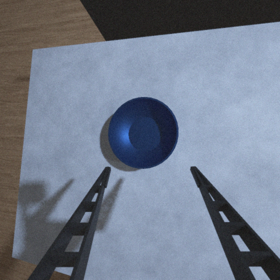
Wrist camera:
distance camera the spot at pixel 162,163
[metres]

about 0.279 m

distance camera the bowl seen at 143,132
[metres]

about 0.287 m

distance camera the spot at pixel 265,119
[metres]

about 0.244 m

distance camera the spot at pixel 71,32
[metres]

about 1.173 m

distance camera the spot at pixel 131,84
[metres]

about 0.303 m

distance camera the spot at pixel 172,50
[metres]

about 0.287 m

